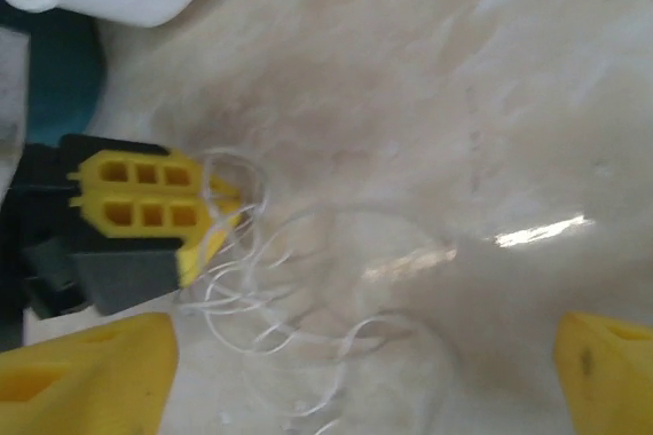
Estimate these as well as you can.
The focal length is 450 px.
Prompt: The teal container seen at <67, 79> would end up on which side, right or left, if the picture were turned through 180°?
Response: Right.

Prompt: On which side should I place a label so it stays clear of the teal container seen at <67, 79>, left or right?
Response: Right.

